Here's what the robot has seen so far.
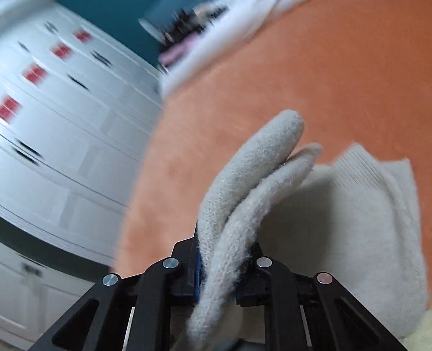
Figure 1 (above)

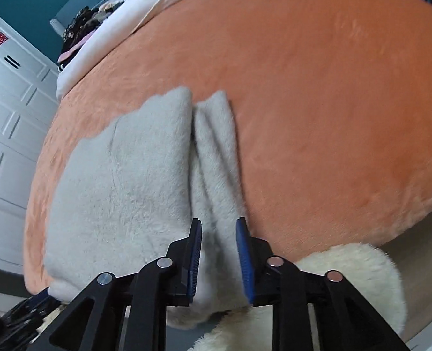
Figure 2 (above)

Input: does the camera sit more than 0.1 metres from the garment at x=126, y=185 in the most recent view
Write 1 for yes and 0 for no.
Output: 1
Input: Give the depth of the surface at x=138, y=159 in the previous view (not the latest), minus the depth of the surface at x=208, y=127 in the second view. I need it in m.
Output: 1.363
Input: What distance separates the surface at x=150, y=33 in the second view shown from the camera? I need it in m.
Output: 0.573
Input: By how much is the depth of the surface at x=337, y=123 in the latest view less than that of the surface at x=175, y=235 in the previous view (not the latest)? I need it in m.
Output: 0.296
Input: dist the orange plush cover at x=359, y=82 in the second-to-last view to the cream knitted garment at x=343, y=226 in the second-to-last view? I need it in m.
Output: 0.286
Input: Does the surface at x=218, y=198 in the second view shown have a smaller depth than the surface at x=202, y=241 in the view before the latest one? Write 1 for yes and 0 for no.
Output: 0
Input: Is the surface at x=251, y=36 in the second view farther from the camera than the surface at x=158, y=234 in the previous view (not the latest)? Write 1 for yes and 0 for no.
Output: 0
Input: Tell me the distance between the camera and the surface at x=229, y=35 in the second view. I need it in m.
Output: 0.321
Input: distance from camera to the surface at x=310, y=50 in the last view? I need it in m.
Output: 0.220
